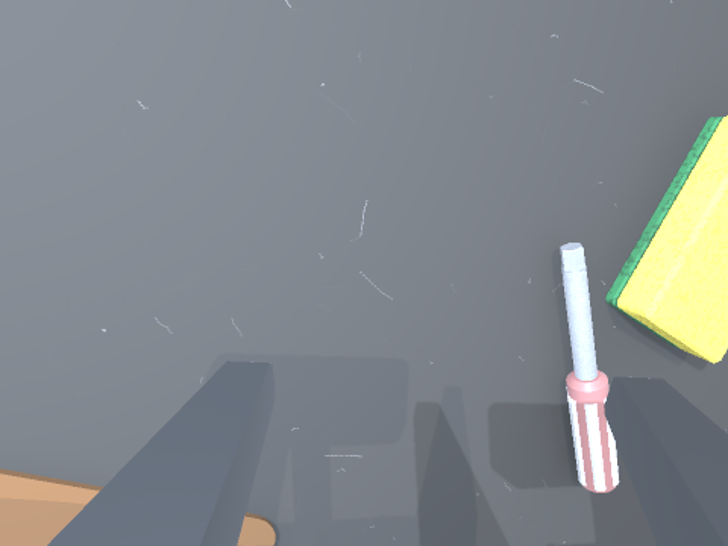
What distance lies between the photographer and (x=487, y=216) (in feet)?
0.686

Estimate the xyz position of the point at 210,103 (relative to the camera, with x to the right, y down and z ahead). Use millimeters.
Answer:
(-48, -53, 161)

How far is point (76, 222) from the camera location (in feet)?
0.513

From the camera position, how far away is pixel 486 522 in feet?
0.841

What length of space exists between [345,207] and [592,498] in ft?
0.736

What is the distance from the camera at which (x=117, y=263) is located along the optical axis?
16.3 centimetres

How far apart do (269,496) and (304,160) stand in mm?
133

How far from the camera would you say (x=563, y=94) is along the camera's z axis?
20.7 centimetres

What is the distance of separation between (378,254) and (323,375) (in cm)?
5.2

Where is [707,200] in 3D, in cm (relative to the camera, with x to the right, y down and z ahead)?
(15.2, -3.2, 22.2)

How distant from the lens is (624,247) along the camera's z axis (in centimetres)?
24.2

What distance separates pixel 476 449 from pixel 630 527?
0.466ft

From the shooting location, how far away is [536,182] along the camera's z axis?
21.3 cm

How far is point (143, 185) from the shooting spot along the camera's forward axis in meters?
0.160

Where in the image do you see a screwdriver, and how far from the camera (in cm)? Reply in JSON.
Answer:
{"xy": [586, 382], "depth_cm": 23.5}

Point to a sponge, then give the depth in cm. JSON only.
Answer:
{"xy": [716, 235], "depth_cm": 22.5}
